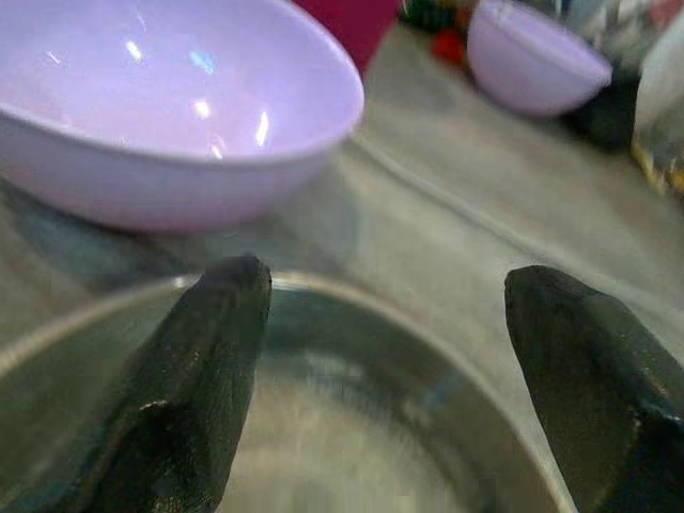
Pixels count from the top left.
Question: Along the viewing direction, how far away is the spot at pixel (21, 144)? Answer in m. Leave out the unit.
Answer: 0.100

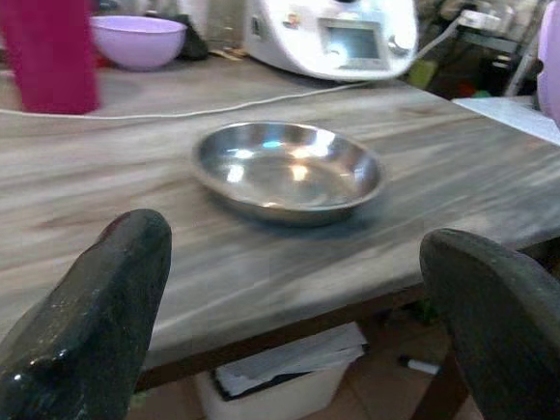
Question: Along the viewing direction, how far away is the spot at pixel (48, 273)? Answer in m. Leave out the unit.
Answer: 0.230

